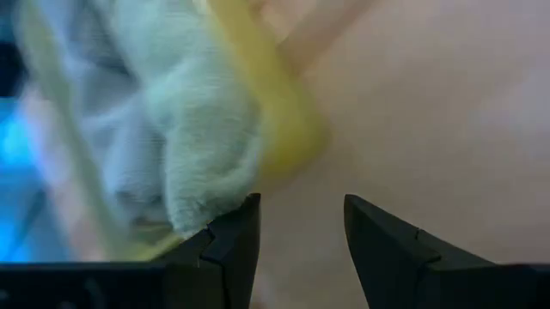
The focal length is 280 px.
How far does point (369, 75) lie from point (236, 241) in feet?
0.344

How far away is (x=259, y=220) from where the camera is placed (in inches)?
3.69

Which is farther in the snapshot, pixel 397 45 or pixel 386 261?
pixel 397 45

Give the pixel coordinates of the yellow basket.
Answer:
(279, 112)

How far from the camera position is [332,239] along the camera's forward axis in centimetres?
15.1

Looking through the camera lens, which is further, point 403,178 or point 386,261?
point 403,178

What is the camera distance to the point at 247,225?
78 millimetres

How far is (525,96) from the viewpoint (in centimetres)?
10.6

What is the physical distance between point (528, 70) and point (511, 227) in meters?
0.062

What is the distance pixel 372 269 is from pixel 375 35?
0.347 feet

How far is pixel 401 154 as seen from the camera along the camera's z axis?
0.130m

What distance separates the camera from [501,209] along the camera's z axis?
0.113 metres

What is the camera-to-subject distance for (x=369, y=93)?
0.135m

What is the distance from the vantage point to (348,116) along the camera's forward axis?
0.463 ft

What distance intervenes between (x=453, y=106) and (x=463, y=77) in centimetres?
1.2

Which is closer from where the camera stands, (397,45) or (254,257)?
(254,257)

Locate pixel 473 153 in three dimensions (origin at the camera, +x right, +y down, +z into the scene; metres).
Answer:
(0.083, -0.002, 0.116)

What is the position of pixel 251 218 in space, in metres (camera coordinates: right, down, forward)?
(-0.008, 0.018, 0.083)
